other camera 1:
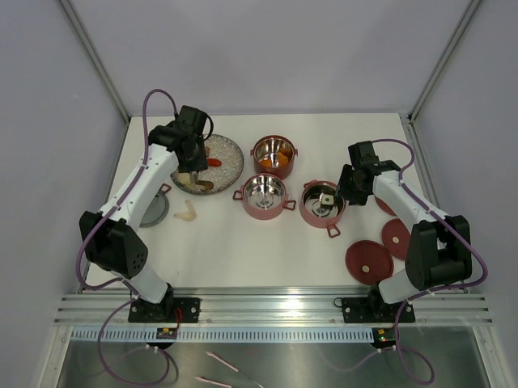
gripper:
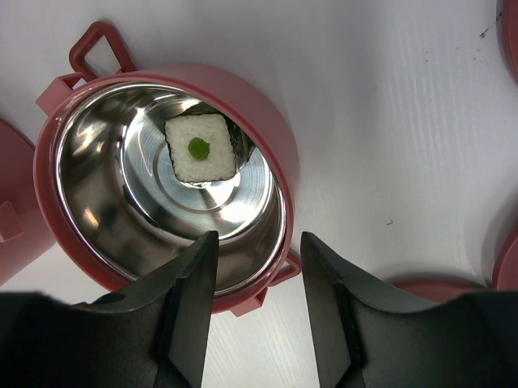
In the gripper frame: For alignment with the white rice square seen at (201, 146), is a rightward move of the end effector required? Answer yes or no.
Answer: No.
